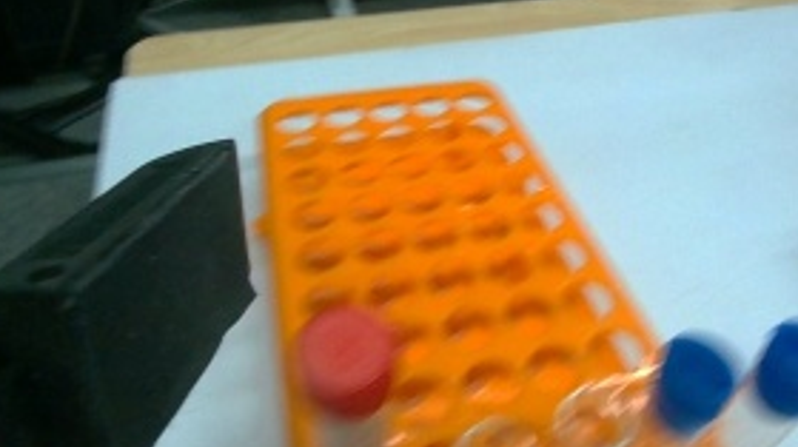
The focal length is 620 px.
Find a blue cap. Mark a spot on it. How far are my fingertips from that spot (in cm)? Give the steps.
Where the fingertips would meet: pixel (526, 187), depth: about 11.4 cm
Blue cap: pixel (693, 388), depth: about 12.8 cm
Forward = object depth - fingertip depth = 12.8 - 11.4 = 1.4 cm
Right of the fingertips: about 3.6 cm
Down from the fingertips: about 4.3 cm
Straight-line distance = sqrt(forward^2 + right^2 + down^2) = sqrt(1.4^2 + 3.6^2 + 4.3^2) = 5.8 cm
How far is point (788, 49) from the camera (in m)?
0.506
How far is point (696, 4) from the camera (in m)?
0.613
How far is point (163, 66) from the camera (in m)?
0.455
